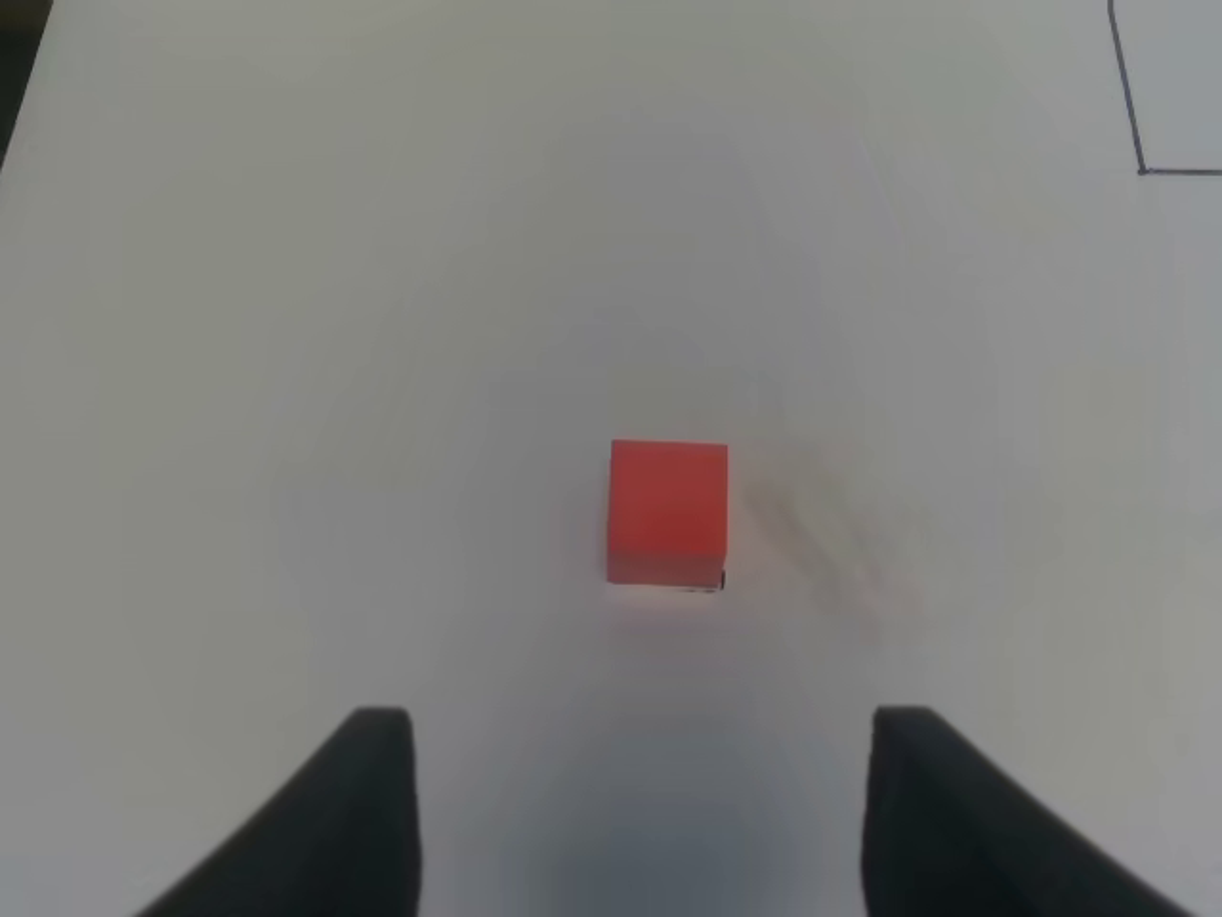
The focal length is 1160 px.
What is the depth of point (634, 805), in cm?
38.0
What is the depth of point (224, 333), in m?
0.451
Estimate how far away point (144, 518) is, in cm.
42.3
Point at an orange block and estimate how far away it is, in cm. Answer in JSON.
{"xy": [669, 486], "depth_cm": 38.3}
